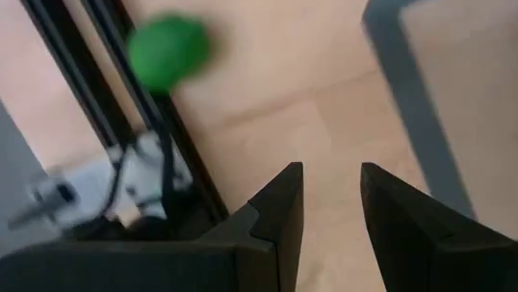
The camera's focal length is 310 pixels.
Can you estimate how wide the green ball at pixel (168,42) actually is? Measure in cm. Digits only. 5.9
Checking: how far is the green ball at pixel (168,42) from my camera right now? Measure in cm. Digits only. 21.4
